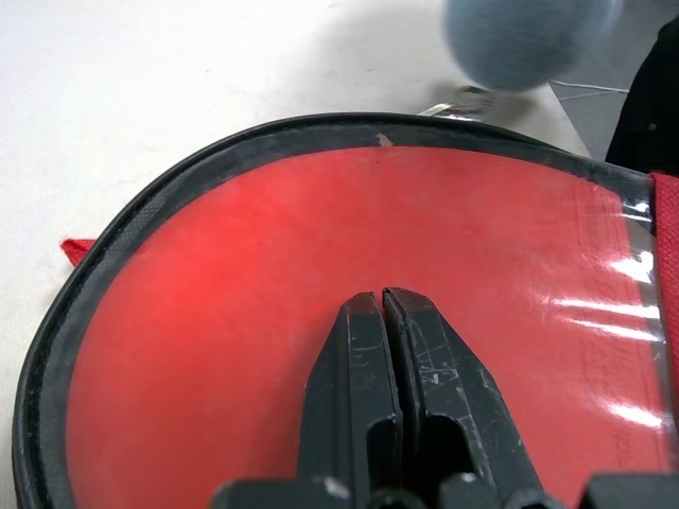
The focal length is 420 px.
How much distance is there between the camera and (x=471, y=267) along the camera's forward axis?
11.8 centimetres

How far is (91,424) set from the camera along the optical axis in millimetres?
93

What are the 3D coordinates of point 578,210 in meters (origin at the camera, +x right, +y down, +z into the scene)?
(0.074, -0.015, 0.129)

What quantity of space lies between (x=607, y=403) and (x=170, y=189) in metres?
0.134

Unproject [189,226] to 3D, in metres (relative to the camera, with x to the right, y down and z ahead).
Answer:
(-0.045, -0.010, 0.124)

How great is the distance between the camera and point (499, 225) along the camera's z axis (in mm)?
126

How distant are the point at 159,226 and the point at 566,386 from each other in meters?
0.118

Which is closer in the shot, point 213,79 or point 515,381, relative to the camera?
point 515,381

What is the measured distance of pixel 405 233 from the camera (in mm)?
124

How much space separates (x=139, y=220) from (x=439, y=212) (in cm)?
9.1

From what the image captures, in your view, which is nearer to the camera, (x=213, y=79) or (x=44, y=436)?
(x=44, y=436)

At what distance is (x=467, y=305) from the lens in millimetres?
111

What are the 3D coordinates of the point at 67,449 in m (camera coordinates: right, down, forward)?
(-0.060, 0.042, 0.091)

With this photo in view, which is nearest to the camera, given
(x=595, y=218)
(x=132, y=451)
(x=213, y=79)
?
(x=132, y=451)

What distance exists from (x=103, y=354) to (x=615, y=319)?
0.431ft

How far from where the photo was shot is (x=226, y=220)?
0.126 meters

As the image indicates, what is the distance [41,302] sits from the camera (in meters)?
0.136

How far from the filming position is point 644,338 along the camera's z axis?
10.6cm

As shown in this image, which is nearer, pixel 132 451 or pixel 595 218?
pixel 132 451

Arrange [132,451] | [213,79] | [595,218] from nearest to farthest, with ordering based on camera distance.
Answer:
[132,451] < [595,218] < [213,79]

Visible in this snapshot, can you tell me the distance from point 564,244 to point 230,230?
0.099 meters

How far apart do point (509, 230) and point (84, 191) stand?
16.0 centimetres

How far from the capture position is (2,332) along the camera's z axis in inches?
5.10
